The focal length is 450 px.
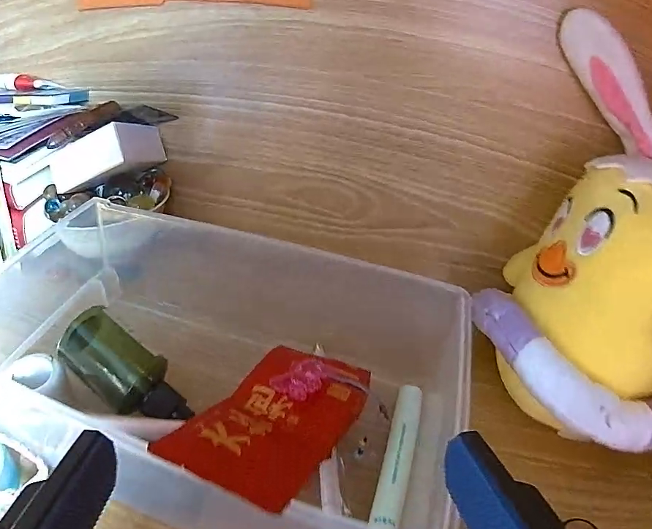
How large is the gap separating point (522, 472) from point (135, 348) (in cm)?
23.8

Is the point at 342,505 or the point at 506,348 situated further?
the point at 506,348

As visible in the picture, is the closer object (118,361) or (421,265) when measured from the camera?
(118,361)

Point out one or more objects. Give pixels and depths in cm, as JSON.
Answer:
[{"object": "red envelope", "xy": [264, 436], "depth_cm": 16.9}, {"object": "yellow chick plush", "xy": [623, 301], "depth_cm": 19.6}, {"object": "dark green bottle", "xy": [114, 356], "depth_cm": 21.5}, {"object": "pale green tube", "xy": [396, 454], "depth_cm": 22.2}]

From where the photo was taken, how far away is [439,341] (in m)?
0.265

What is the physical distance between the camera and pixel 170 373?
0.870 ft

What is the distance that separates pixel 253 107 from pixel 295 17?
0.081 metres

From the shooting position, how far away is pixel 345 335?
0.289m

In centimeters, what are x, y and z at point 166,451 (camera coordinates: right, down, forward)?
(-5.5, 6.5, 14.1)

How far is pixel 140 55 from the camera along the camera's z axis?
0.335 m

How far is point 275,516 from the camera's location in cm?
12.8

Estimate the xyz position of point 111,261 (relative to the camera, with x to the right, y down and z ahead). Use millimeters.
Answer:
(-159, -5, 311)

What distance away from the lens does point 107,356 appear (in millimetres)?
215

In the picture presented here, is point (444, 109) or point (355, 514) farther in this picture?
point (444, 109)

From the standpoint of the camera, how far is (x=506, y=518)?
0.241 feet

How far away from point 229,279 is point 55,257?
117 mm

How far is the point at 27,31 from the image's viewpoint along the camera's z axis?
1.088 ft

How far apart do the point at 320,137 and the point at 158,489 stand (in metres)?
0.276
